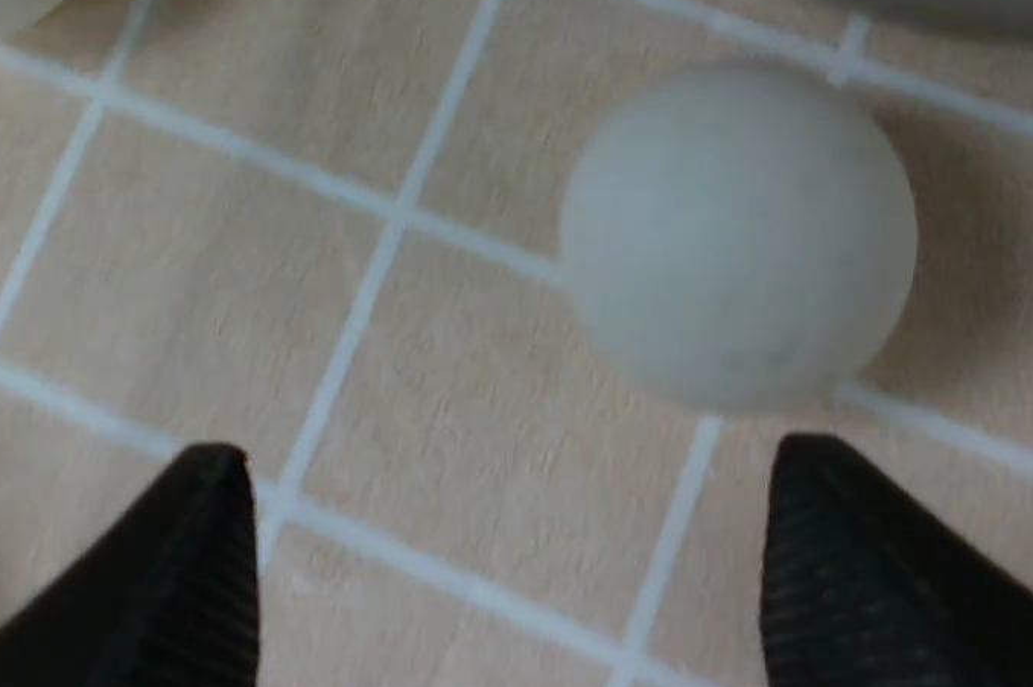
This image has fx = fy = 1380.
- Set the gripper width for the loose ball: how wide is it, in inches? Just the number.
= 1.5
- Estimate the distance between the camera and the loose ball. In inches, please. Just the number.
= 5.6
